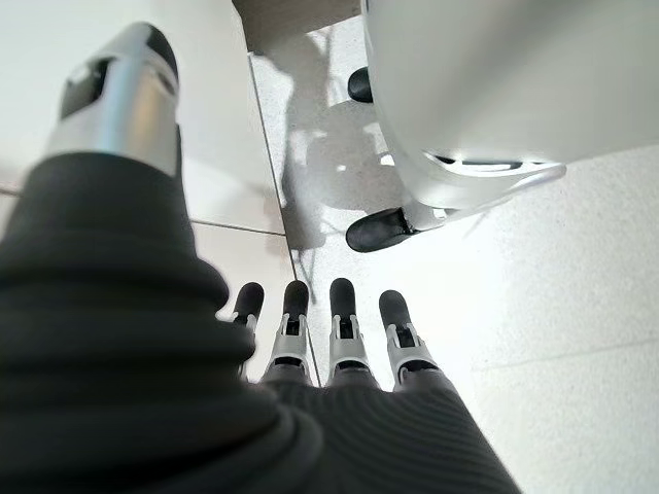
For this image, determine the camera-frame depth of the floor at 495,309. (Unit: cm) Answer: The camera is 53.9 cm from the floor at 495,309.
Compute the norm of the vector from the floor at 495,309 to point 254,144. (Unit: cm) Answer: It's about 47.6 cm.
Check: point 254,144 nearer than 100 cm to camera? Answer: Yes
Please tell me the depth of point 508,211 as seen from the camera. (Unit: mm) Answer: Roughly 550 mm.
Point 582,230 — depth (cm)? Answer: 53.4 cm or so.
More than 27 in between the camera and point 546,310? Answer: No
